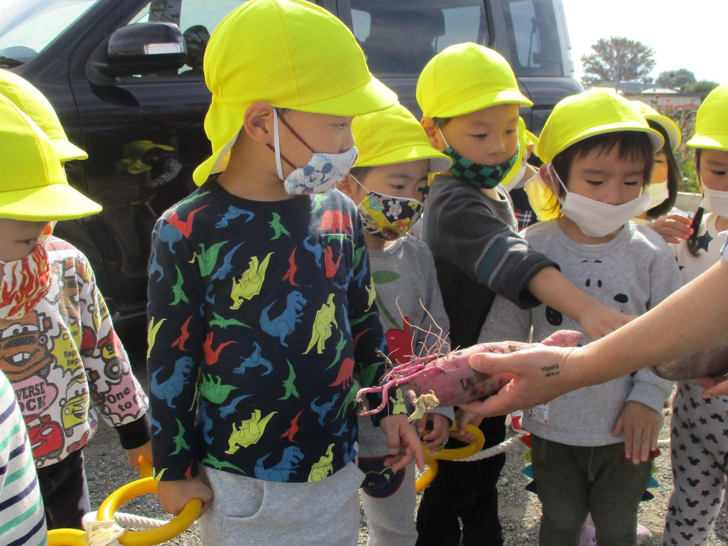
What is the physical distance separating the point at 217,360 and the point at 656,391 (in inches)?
48.6

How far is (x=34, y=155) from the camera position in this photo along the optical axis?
1.14 meters

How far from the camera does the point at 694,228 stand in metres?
2.40

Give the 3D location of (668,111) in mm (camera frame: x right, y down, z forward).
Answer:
(4843, -2567, 10951)

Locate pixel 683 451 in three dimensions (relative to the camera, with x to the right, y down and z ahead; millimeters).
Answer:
(1042, 582, 2208)

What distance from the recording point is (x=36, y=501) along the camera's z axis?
1277mm

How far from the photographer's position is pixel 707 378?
1.83 metres

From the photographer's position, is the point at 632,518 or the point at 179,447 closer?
the point at 179,447

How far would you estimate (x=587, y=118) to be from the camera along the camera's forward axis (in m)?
2.07

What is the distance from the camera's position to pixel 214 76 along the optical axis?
5.08 ft

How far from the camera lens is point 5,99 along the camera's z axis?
1.14 metres

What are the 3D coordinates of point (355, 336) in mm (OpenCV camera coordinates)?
(-23, 164, 1754)

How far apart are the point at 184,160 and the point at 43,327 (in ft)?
6.45

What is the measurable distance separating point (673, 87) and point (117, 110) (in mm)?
43088

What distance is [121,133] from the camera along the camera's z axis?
330 centimetres

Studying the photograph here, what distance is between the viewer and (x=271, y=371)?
4.89 feet

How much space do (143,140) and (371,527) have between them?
2.19 meters

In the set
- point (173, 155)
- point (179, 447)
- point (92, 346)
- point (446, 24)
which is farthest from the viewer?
point (446, 24)

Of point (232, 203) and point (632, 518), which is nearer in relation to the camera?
point (232, 203)

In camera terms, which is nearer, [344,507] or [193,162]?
[344,507]

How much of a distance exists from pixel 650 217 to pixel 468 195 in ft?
3.16

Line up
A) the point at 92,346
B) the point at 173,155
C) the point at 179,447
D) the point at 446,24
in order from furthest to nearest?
1. the point at 446,24
2. the point at 173,155
3. the point at 92,346
4. the point at 179,447

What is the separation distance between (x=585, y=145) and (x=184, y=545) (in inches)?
78.4
